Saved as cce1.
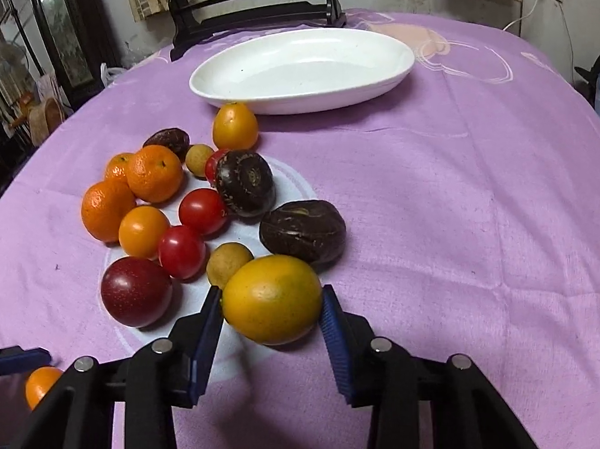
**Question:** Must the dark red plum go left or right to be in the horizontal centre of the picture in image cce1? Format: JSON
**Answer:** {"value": "right"}

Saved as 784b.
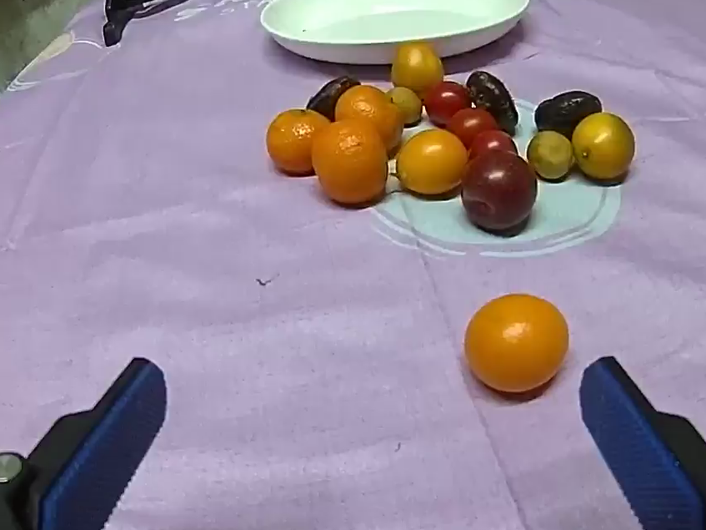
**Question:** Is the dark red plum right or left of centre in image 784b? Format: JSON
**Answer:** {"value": "right"}

